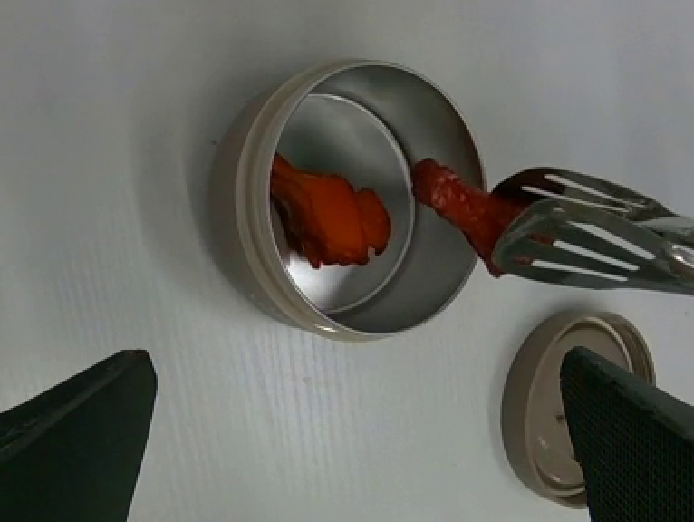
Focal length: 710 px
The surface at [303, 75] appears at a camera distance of 27.5 centimetres.
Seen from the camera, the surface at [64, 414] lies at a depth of 10.6 centimetres.
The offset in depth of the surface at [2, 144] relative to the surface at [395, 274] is -8.5 centimetres.
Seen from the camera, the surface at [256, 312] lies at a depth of 31.3 centimetres.
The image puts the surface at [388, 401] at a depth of 35.2 centimetres.
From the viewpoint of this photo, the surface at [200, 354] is 29.9 centimetres away.
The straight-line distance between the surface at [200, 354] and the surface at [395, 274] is 10.1 centimetres.
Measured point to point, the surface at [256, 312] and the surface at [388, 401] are 8.7 centimetres apart.
